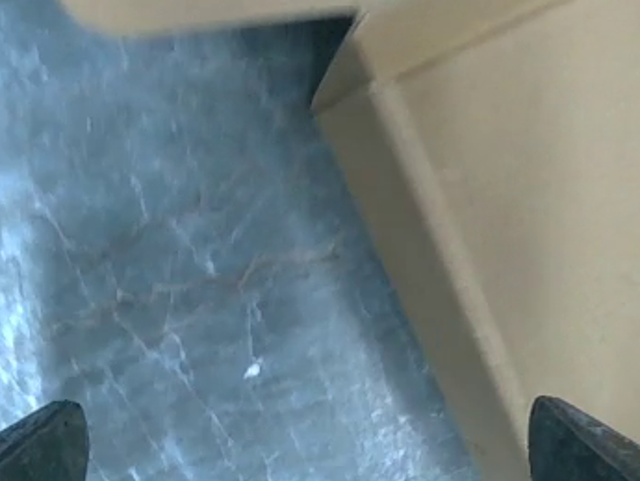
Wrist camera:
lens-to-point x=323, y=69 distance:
23.3 centimeters.
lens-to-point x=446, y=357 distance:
23.5 centimeters.
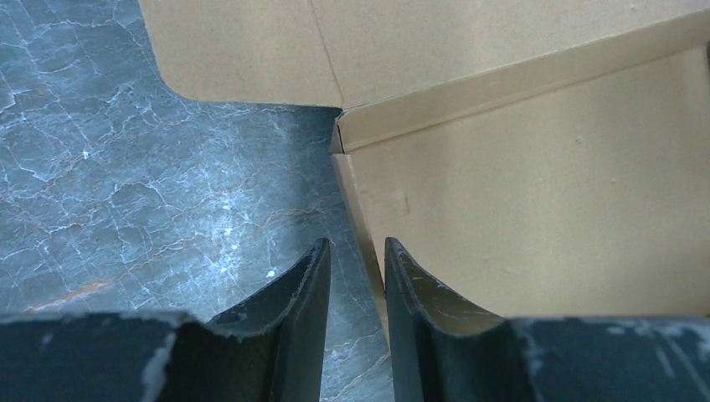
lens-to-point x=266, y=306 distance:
8.1 centimeters.
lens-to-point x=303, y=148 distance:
19.1 centimeters.
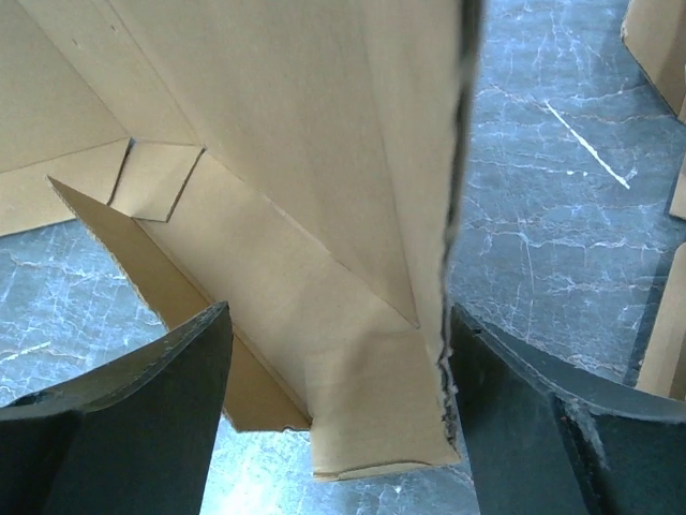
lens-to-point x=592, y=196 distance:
23.0 centimeters.
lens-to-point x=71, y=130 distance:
30.4 centimeters.
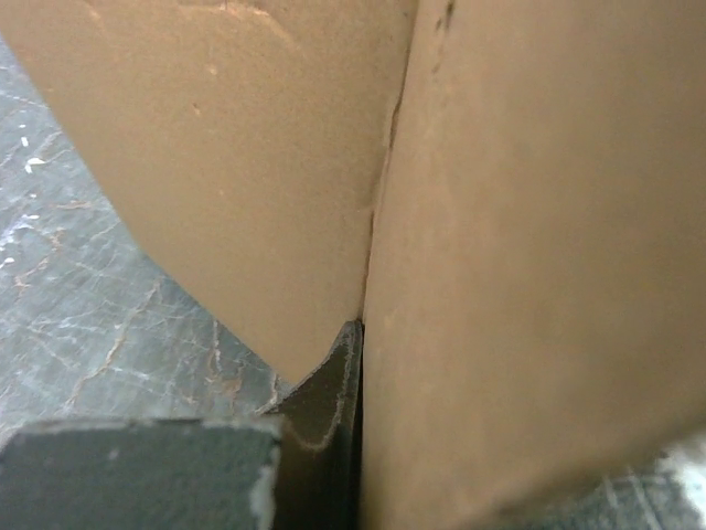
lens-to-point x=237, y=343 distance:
30.6 centimeters.
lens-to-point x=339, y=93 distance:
11.6 centimeters.
